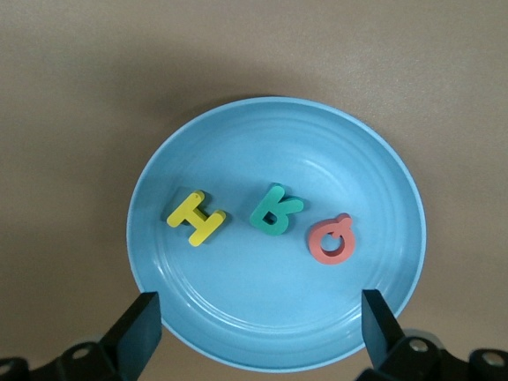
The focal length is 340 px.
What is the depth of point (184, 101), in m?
0.227
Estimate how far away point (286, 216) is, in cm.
23.2
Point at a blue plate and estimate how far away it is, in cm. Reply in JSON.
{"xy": [248, 297], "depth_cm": 25.6}
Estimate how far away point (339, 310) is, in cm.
25.4
